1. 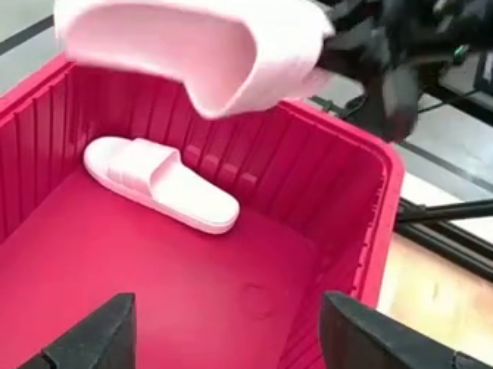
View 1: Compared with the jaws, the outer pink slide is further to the left in the image.
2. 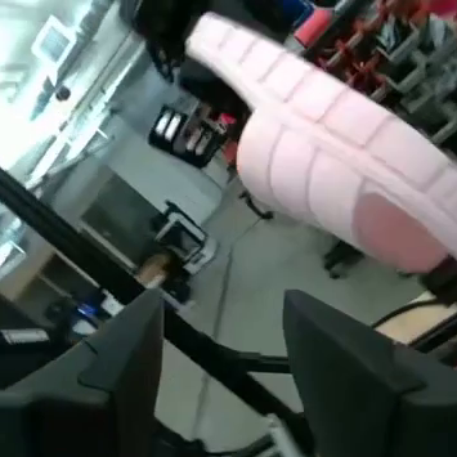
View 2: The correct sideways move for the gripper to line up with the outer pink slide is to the right.
